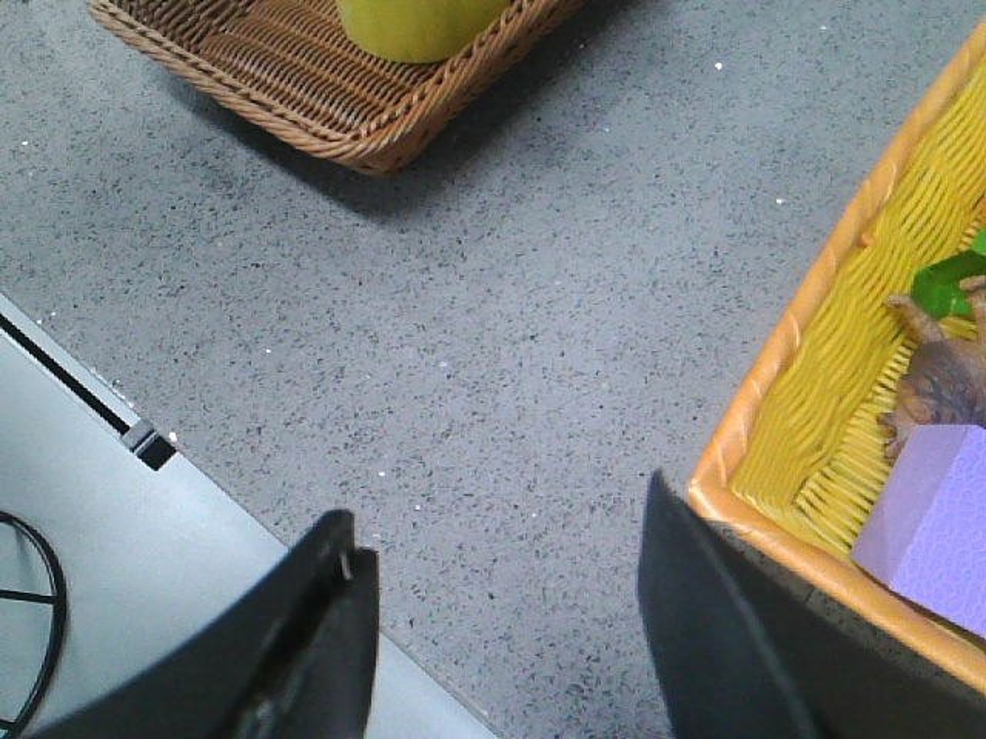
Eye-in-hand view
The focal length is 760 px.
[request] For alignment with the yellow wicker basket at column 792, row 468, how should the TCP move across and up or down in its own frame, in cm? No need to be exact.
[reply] Right: 12 cm, down: 8 cm.
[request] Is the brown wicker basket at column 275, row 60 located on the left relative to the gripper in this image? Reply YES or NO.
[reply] YES.
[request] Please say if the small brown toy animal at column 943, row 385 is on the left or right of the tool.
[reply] Right.
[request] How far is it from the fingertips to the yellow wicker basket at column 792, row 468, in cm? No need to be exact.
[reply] 23 cm.
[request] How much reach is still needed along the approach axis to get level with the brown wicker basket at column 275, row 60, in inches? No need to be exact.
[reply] 17 in.
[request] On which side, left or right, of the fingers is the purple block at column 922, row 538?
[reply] Right.
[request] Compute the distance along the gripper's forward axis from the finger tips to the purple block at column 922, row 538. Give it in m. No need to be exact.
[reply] 0.11 m.
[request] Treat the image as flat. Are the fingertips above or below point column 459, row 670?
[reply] Above.
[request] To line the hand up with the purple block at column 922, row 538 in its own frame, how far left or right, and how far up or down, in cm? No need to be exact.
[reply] Right: 14 cm, down: 7 cm.
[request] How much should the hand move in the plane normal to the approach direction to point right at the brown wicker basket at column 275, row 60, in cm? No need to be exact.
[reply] Left: 14 cm, up: 7 cm.
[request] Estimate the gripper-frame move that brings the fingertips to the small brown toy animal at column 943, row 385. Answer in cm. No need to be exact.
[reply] Right: 18 cm, down: 5 cm, forward: 18 cm.
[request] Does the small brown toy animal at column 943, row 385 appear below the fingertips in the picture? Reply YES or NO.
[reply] NO.
